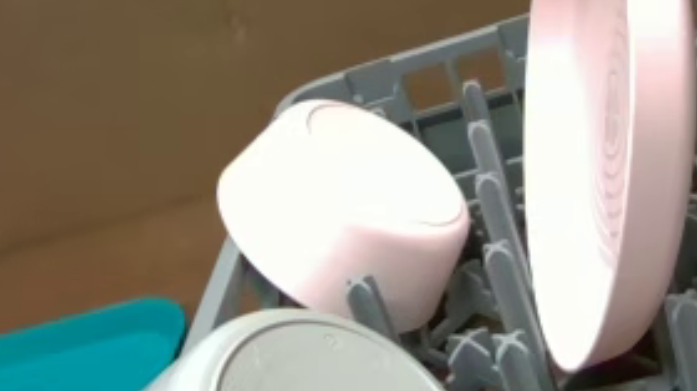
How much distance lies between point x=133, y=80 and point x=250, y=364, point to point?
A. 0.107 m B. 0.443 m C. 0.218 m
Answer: B.
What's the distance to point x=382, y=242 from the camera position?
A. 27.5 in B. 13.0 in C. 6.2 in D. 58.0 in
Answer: B.
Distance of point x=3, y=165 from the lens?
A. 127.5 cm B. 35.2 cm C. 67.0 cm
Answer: C.
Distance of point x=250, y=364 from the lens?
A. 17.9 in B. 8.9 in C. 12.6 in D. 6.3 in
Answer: B.
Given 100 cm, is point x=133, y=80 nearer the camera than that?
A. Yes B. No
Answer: A.
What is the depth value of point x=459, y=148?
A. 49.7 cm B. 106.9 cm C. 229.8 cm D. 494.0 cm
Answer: A.
